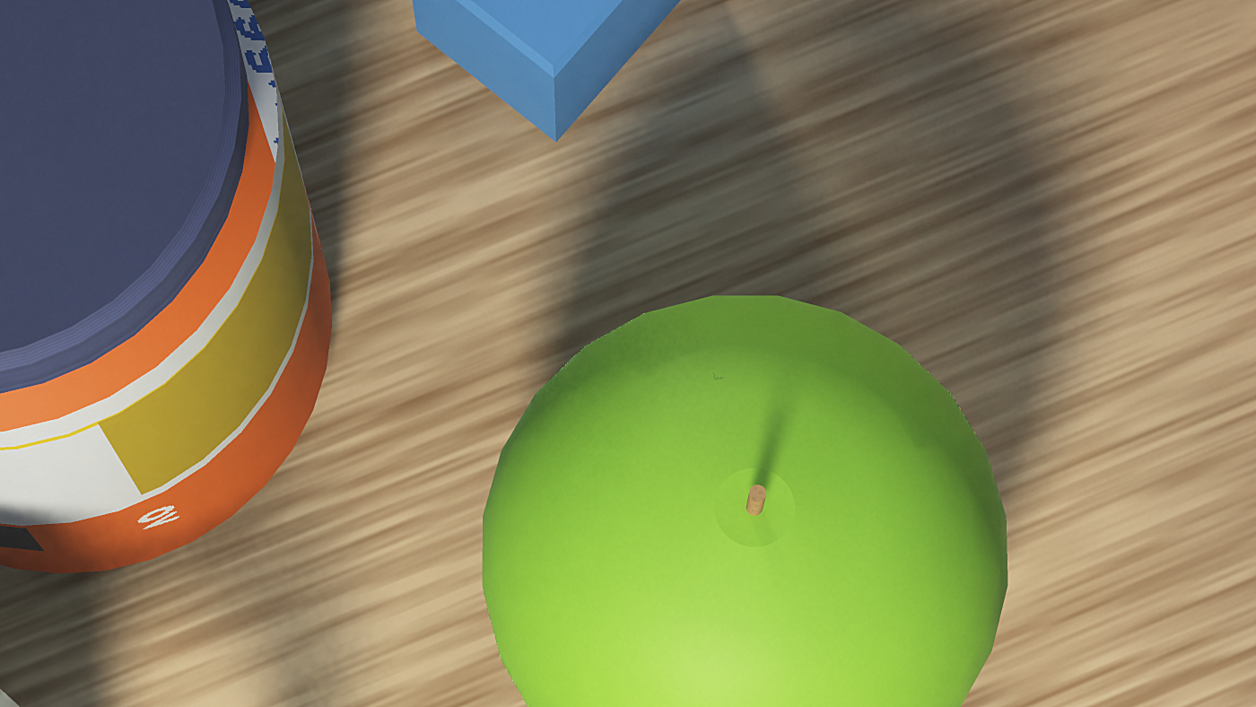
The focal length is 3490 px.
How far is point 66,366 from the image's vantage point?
1.559 feet

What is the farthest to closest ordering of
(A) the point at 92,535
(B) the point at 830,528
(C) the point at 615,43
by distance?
1. (C) the point at 615,43
2. (A) the point at 92,535
3. (B) the point at 830,528

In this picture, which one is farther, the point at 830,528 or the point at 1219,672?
the point at 1219,672

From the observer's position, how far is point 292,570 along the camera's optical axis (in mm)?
591

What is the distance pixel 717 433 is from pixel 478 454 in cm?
8.6

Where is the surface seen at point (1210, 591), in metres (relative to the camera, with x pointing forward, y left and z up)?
(0.591, -0.099, -0.040)

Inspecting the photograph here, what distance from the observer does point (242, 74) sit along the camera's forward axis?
18.94 inches

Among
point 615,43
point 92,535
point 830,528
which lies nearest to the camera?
point 830,528

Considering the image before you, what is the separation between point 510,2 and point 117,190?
12.2cm

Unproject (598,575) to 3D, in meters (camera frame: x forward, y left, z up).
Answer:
(0.519, 0.004, -0.033)

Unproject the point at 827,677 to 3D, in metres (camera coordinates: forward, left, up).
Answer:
(0.517, -0.030, -0.048)

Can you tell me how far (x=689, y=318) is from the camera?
538 mm

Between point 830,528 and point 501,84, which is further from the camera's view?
point 501,84

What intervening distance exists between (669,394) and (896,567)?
0.04m

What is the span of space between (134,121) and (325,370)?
0.12 m

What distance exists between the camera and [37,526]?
0.55m

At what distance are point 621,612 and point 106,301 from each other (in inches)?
3.81

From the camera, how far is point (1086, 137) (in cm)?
61.1

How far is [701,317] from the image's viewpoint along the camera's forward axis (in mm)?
538

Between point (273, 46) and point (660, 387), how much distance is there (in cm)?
12.5

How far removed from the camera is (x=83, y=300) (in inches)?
18.39

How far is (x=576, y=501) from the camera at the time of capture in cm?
52.3

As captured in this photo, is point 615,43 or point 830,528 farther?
point 615,43
